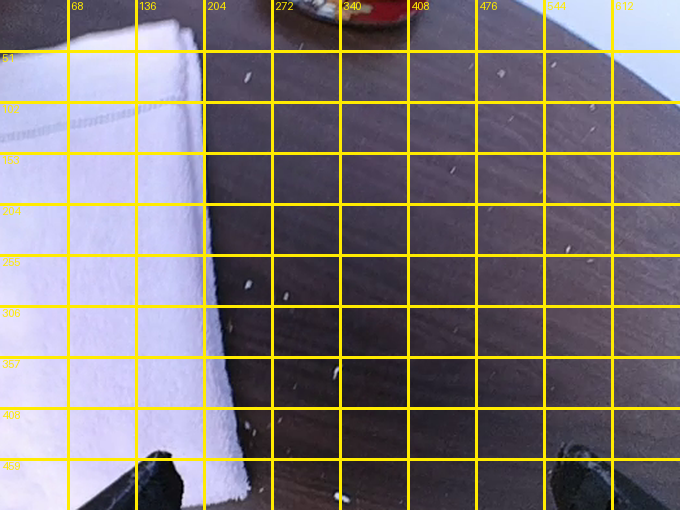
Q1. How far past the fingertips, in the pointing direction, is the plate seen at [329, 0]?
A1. About 327 mm.

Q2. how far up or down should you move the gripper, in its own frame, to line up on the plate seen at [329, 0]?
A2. 144 mm up.

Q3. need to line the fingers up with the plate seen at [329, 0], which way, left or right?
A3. Left.

